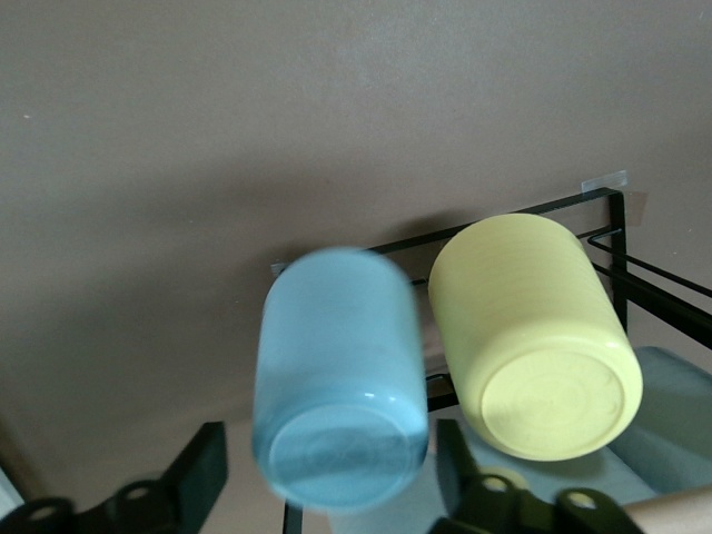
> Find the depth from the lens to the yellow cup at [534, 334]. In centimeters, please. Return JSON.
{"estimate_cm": 12.9}
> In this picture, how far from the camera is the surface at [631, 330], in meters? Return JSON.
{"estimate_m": 0.322}
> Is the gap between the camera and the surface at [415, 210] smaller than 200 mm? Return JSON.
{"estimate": false}
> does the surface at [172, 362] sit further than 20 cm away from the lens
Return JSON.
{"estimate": true}
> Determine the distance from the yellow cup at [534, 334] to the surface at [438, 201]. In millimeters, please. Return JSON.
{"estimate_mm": 160}
